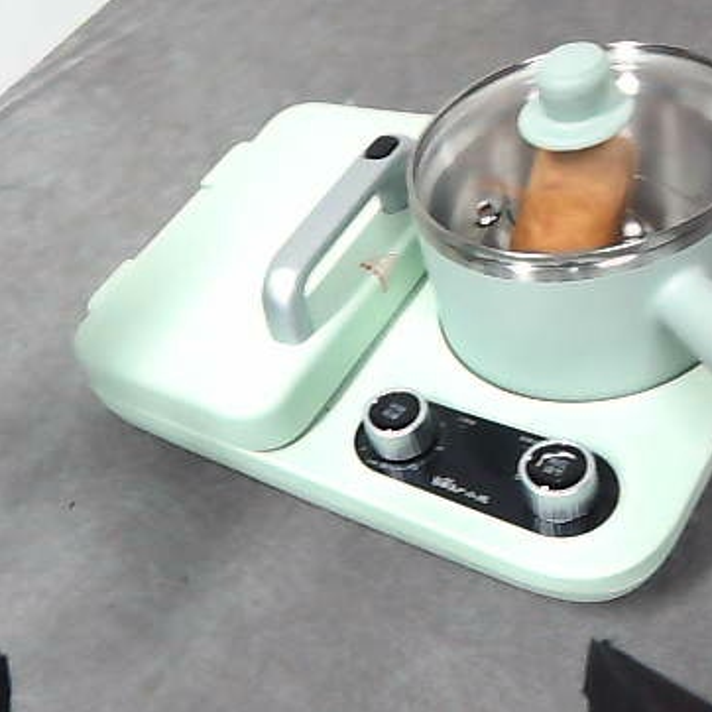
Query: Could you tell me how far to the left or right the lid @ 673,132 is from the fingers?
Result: Right: 18 centimetres.
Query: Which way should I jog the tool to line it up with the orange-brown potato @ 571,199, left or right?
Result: Right.
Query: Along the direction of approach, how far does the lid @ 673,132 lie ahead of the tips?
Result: 34 centimetres.
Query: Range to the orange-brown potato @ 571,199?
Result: 40 centimetres.
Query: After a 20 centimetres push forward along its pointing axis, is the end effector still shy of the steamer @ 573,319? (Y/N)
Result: Y.
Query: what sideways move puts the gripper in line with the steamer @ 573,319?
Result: Right: 12 centimetres.
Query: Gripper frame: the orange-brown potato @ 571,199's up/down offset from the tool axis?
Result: Up: 4 centimetres.
